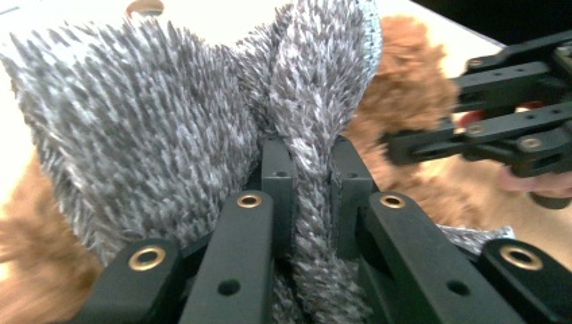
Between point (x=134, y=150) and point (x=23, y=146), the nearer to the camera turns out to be point (x=134, y=150).
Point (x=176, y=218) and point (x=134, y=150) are 2.1 centimetres apart.
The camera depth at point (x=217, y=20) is 32.9 centimetres.
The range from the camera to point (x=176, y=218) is 8.1 centimetres.
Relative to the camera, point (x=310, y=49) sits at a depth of 9.6 centimetres.
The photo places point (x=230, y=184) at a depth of 9.2 centimetres.
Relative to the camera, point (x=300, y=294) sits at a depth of 8.8 centimetres.
